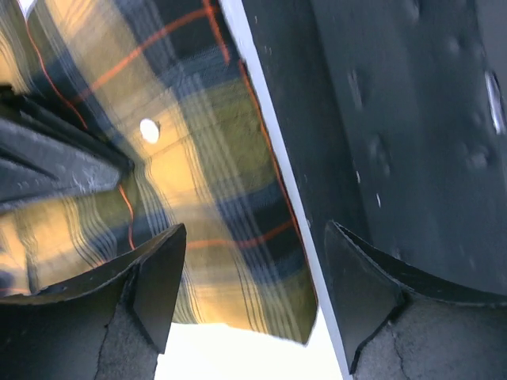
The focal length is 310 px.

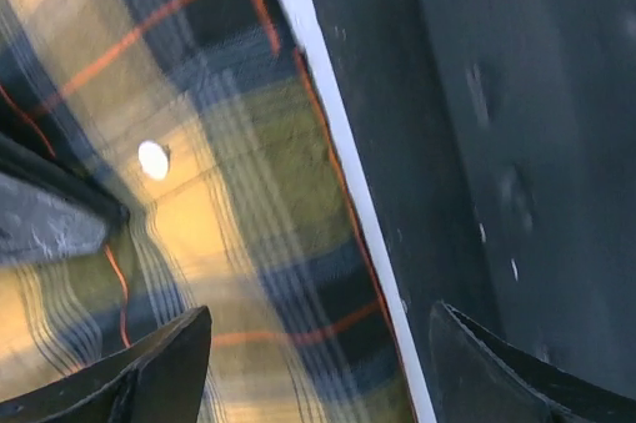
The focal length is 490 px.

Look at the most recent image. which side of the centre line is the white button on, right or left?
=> left
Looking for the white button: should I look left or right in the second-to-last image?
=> left
